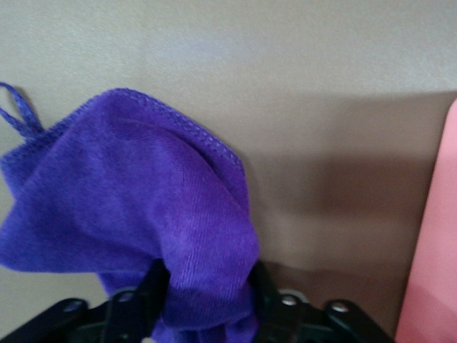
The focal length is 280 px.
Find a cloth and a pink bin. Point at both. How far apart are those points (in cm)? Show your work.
Cloth: pixel (143, 194), depth ≈ 12.1 cm
Pink bin: pixel (435, 249), depth ≈ 12.9 cm
Difference across the image ≈ 13.8 cm
Depth difference = 12.9 − 12.1 = 0.8 cm
Distance = √(difference across the image² + depth difference²) = √(13.8² + 0.8²) = 13.8 cm
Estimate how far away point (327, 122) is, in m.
0.132
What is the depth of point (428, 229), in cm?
13.5
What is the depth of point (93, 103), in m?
0.125
